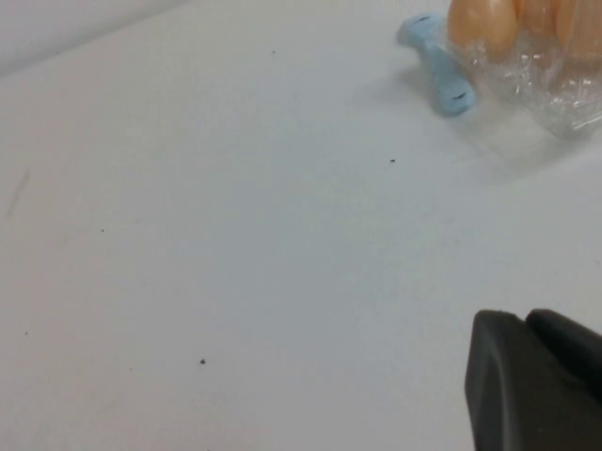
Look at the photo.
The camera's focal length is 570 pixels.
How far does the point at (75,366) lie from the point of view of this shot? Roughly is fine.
about 34 centimeters

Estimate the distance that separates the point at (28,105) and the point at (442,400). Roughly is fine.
about 62 centimeters

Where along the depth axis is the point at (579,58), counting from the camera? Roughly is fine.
about 36 centimeters

